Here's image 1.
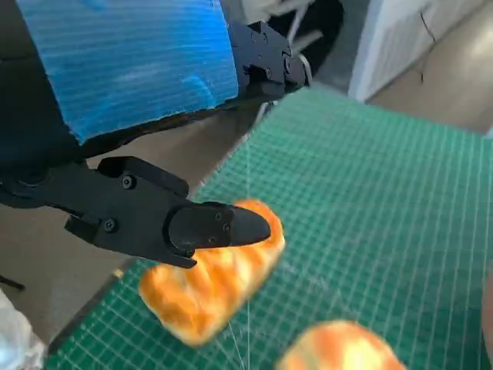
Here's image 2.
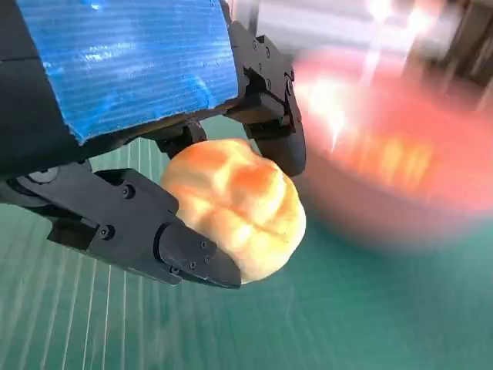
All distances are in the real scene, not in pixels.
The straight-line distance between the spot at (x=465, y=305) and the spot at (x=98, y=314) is 263 millimetres.
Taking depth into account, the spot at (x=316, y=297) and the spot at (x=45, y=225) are 198 millimetres apart.
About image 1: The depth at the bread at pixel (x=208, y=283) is 203 millimetres.
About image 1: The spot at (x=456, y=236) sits 268 millimetres from the camera.
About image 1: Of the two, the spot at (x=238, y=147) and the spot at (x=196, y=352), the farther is the spot at (x=238, y=147).
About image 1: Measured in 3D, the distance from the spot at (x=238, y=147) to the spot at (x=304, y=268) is 161 millimetres.
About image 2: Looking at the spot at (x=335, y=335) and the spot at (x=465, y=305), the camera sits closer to the spot at (x=335, y=335).
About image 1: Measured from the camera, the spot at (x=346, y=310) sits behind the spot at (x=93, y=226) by 148 millimetres.
